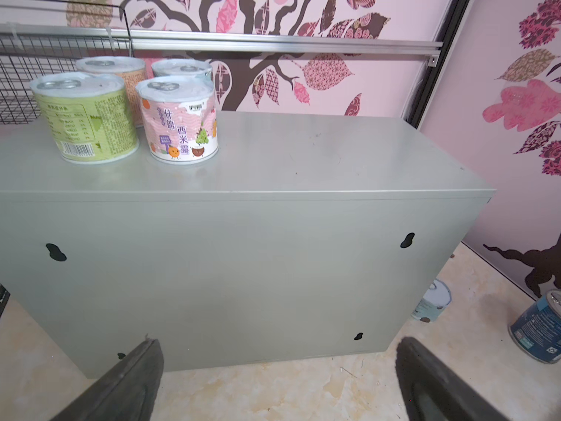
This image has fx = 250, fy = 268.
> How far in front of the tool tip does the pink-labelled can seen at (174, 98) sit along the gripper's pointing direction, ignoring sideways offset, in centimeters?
18.5 cm
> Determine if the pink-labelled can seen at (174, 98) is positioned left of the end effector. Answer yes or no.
yes
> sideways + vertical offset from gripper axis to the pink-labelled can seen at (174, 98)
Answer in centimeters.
left by 9.0 cm, up by 7.3 cm
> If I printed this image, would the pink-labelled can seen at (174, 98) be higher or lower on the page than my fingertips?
higher
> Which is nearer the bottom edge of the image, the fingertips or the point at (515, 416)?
the point at (515, 416)
